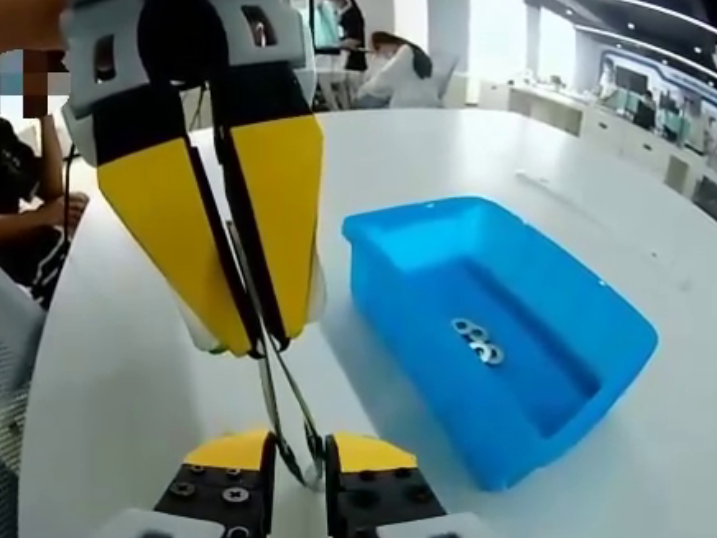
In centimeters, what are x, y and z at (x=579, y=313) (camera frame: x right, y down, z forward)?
(13.8, 2.6, 18.3)

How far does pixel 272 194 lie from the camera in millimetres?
67

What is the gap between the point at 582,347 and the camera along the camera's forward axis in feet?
0.592

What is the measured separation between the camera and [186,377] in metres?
0.164

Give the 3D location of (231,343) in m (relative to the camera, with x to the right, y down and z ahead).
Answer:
(-0.023, 0.014, 0.060)

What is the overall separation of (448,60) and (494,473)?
2.410 m

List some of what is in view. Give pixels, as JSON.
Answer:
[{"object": "tweezers", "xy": [267, 366]}]

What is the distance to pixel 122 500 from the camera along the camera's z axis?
10.1 centimetres

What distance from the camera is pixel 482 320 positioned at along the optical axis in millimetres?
214

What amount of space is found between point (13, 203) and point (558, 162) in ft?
3.936

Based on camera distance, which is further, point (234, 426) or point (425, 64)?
point (425, 64)

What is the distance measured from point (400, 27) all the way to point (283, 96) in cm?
464.3

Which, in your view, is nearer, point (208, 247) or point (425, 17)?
point (208, 247)

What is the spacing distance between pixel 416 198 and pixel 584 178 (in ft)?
1.232

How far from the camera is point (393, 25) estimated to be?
3621 mm

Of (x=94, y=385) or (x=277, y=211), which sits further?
(x=94, y=385)

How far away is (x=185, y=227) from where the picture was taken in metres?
0.059

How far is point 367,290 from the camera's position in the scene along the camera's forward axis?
0.200 metres
